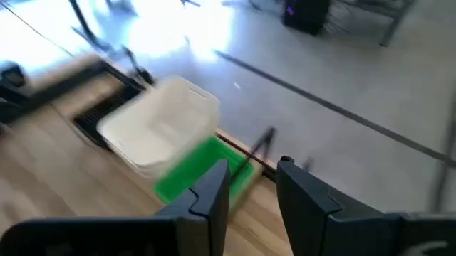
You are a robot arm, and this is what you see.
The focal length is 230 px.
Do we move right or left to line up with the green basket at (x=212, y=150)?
Easy: left.
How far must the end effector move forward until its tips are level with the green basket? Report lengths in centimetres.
Estimated 34.0 cm.
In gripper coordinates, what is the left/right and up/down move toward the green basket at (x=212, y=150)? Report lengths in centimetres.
Move 5.2 cm left and 15.7 cm down.
